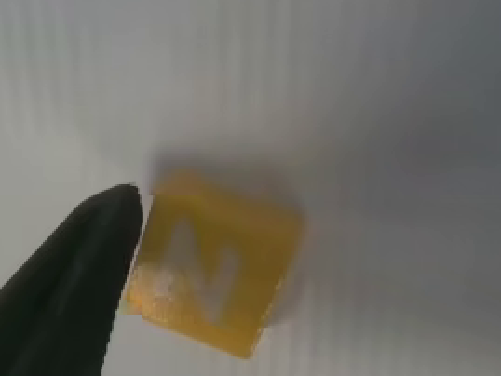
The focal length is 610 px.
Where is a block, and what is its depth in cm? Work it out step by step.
Position in the image: (218, 244)
Endpoints: (183, 334), (235, 194)
Size in pixels = √((235 − 183)² + (334 − 194)²) = 149 px
True size ≈ 3.1 cm
Depth = focal length × true size / size in pixels = 610 × 3.1 / 149 = 12.7 cm
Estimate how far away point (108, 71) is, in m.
0.125
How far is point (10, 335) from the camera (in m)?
0.086
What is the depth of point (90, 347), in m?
0.101
